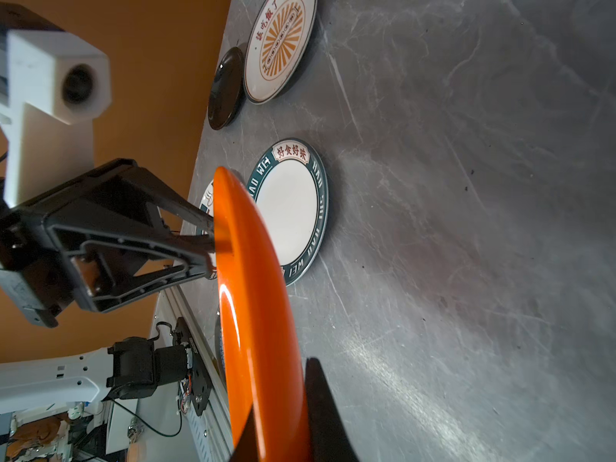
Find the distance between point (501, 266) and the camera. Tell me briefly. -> The camera sees point (501, 266) at a depth of 18.1 cm.
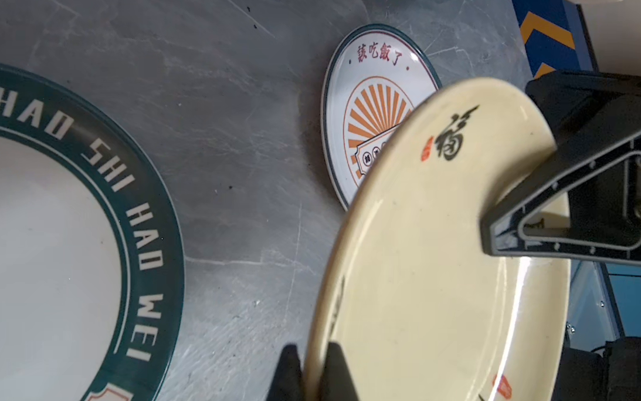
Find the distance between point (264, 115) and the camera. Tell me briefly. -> The camera sees point (264, 115) at a depth of 26.3 cm.
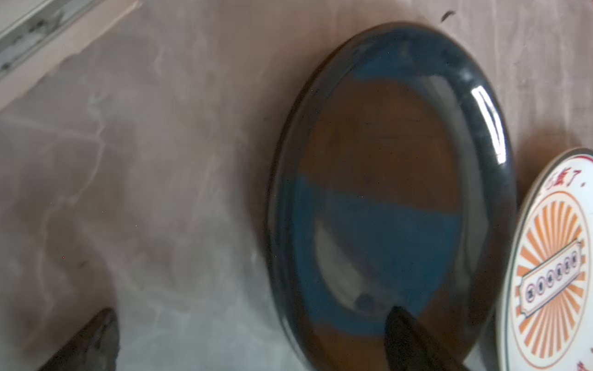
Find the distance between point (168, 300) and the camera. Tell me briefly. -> The camera sees point (168, 300) at a depth of 10.6 cm.
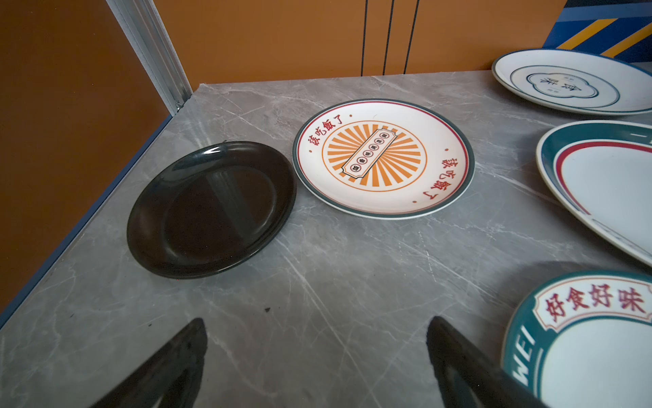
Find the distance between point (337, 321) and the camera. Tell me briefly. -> The camera sees point (337, 321) at a depth of 15.4 cm.
